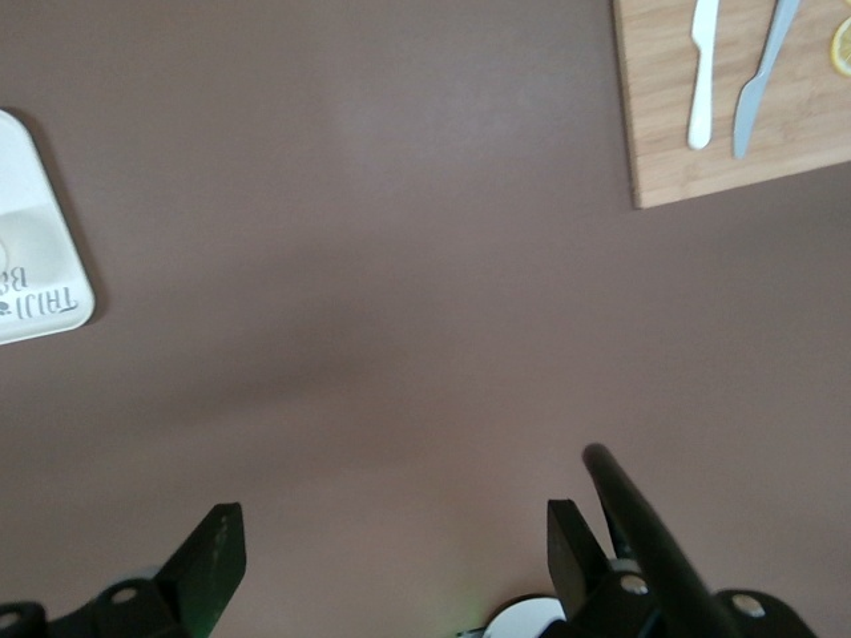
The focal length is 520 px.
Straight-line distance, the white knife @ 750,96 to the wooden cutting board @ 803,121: 0.069 m.
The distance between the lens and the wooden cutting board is 0.533 m.
